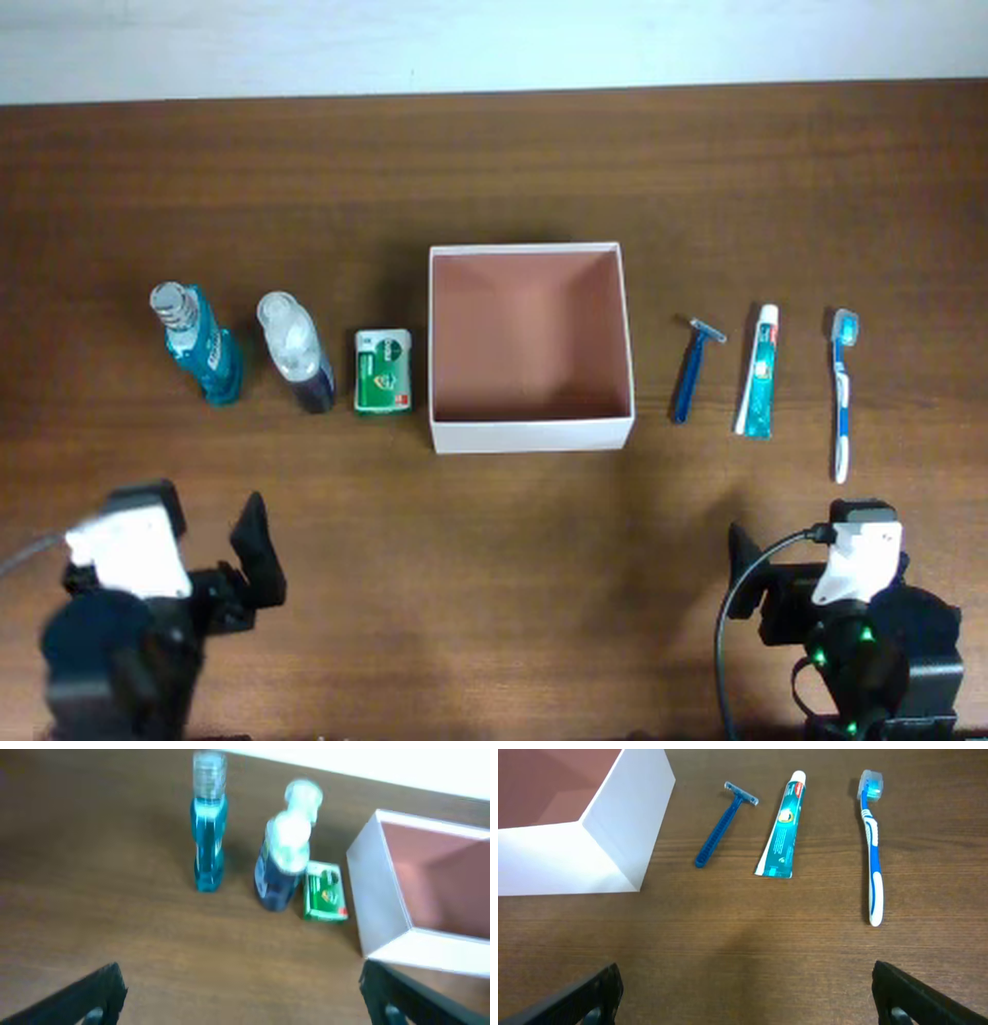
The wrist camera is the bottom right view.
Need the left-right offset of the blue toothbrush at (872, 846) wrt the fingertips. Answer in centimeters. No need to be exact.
Should be 12 cm right.
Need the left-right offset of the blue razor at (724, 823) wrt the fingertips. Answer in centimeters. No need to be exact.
Should be 2 cm left.
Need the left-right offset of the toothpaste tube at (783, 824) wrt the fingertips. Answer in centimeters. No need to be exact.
Should be 4 cm right.
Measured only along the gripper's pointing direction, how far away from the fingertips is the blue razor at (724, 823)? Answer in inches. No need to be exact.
The blue razor at (724, 823) is 8 in ahead.
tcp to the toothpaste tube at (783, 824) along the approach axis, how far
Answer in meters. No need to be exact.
0.19 m along the approach axis.
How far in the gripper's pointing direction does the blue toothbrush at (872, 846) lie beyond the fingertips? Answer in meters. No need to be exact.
0.16 m ahead.
